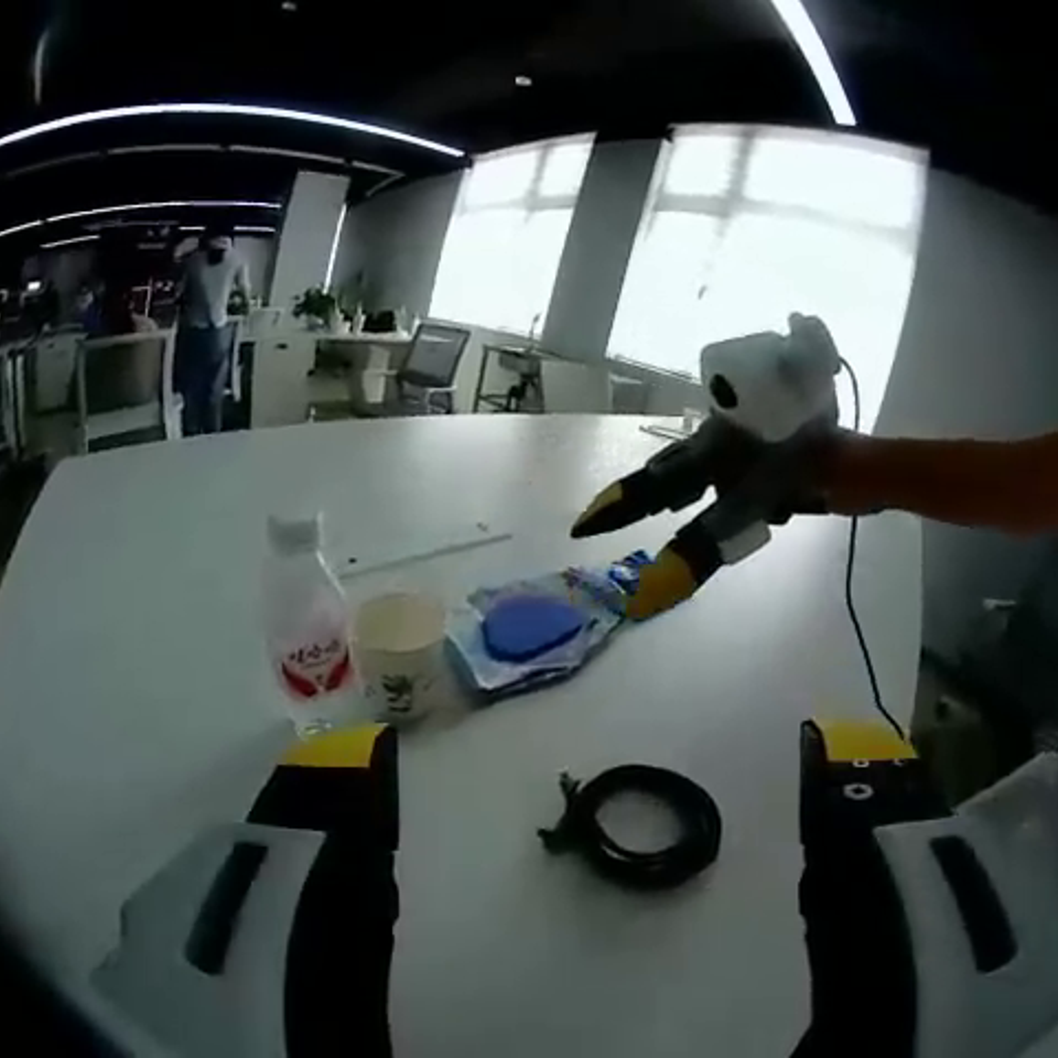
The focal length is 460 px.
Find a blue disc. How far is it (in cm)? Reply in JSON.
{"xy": [525, 627], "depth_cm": 43.0}
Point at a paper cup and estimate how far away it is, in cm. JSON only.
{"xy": [397, 633], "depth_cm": 29.8}
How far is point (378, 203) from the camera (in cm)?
440.8
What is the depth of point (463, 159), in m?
3.430
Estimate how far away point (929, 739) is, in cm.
142.1
